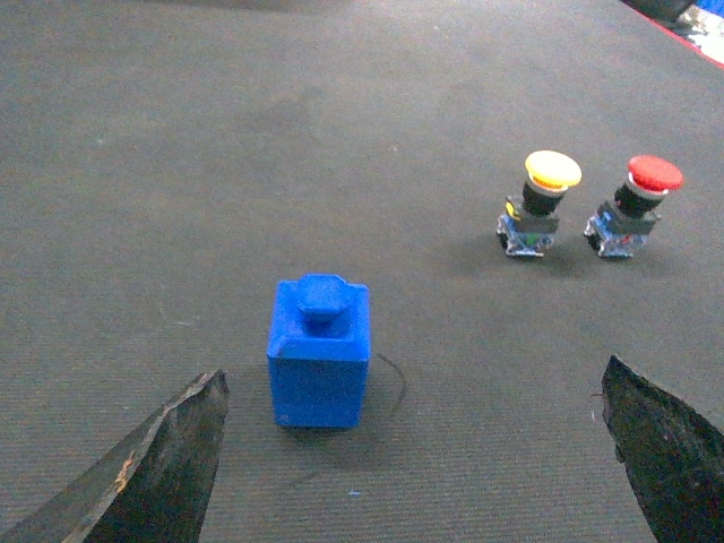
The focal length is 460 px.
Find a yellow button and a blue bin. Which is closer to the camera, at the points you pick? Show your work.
Yellow button: at (554, 170), depth ≈ 31.7 cm
Blue bin: at (320, 350), depth ≈ 20.0 cm
Comparison: 20.0 < 31.7
Answer: blue bin
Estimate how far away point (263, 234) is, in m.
0.357
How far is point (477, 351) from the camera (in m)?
0.296
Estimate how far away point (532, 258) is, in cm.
36.6
